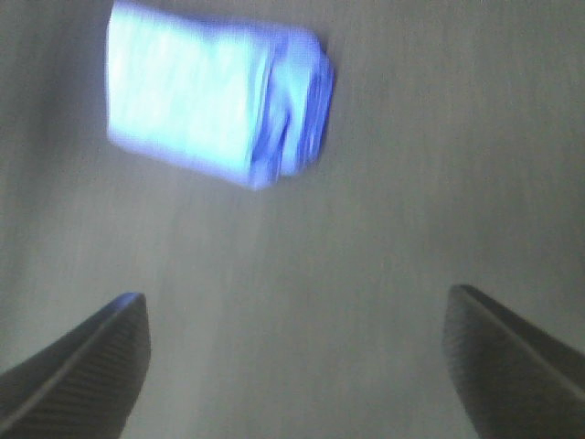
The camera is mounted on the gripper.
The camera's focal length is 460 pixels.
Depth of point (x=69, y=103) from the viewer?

I'd say 17 inches.

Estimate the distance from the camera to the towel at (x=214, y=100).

The camera is 14 inches from the towel at (x=214, y=100).

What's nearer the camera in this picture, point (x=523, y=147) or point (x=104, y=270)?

Point (x=523, y=147), I think.

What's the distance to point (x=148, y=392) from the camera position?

Point (x=148, y=392) sits about 17 inches away.

